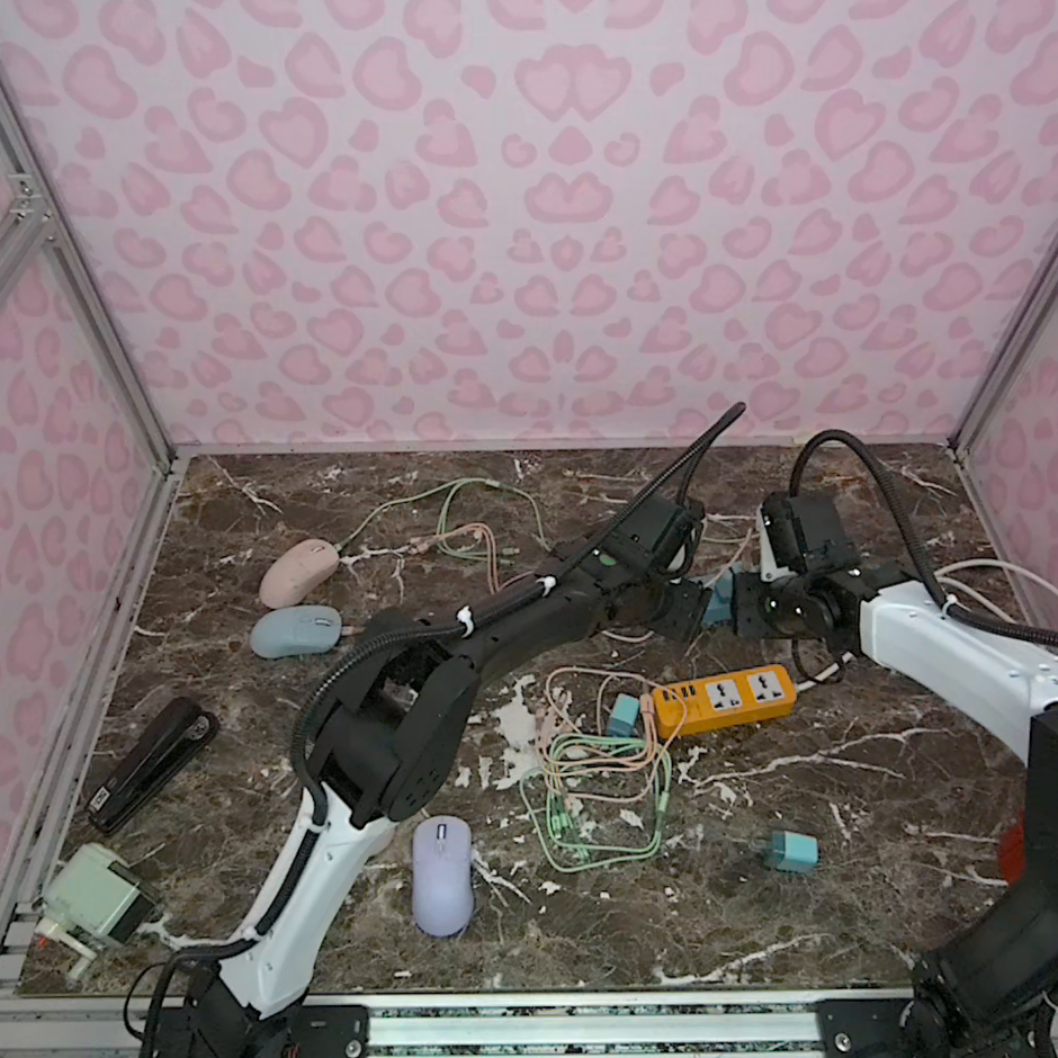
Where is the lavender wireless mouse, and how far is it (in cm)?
(442, 844), 84.3 cm
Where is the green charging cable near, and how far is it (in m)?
(534, 798), 0.902 m
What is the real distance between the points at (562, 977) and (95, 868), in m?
0.459
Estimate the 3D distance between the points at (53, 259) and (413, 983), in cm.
89.5
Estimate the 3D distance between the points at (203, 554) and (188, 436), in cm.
23.9
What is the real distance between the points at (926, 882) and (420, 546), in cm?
69.1
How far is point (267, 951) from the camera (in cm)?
63.0
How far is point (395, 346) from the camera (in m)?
1.142
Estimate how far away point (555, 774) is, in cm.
90.5
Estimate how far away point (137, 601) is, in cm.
109.6
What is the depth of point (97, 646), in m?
1.089
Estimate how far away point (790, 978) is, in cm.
79.5
